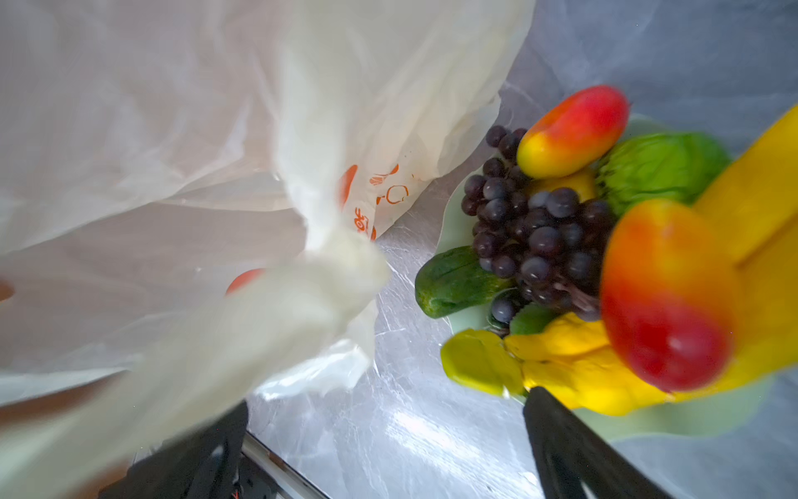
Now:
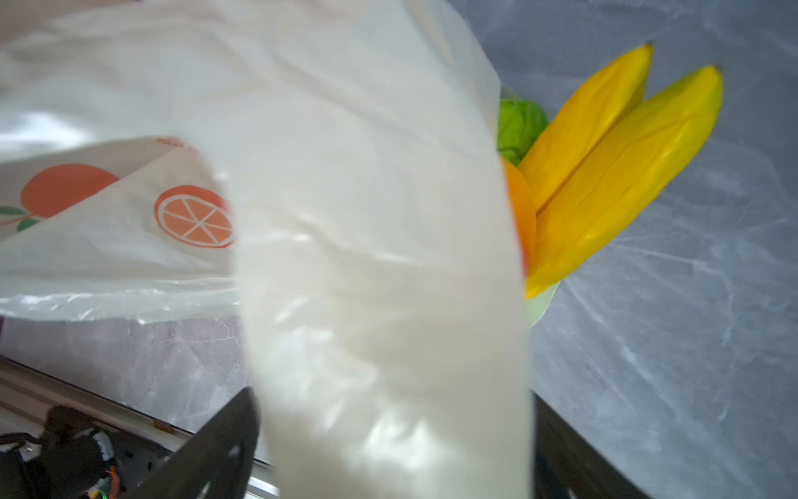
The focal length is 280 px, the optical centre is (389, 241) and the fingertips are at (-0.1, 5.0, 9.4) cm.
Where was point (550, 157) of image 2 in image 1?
[750, 198]
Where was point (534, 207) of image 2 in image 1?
[728, 260]
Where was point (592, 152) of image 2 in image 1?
out of view
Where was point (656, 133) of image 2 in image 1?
out of view
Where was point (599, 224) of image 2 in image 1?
out of view
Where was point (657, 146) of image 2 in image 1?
out of view
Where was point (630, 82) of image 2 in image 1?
out of view
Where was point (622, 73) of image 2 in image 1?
out of view
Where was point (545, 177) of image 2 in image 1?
[744, 222]
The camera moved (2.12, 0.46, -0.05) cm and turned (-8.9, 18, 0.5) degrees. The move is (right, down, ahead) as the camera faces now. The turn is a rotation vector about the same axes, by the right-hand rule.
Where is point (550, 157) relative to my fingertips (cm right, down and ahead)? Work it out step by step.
In image 1: (750, 198)
Lens distortion: small
Corrected for the turn = (750, 198) rotated by (8.9, -18, -0.5) degrees = (585, 167)
Disparity in x = 585 - 550 = 35 px
Pixels from centre = 585 - 389 = 196 px
Depth = (focal length · move right - pixels from centre · move ahead) / disparity = (280 · 2.12 - 196 · (-0.05)) / 35 = (593.6 - (-9.8)) / 35 = 603.4 / 35 = 17.2 cm
Right of the camera ≈ 9.9 cm
Down from the camera ≈ -4.9 cm
Offset = (right, down, depth) - fingertips = (9.9, -4.9, 17.2) - (-0.1, 5.0, 9.4) = (10.0, -9.9, 7.8) cm
Between the fingers? no
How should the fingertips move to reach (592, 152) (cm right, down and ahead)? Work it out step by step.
In image 1: out of view, so can't triangulate
Depth by eye ≈ 15.5 cm
Right of the camera ≈ 11.3 cm
Down from the camera ≈ -4.6 cm
Offset = (right, down, depth) - fingertips = (11.3, -4.6, 15.5) - (-0.1, 5.0, 9.4) = (11.4, -9.6, 6.1) cm
Between the fingers? no
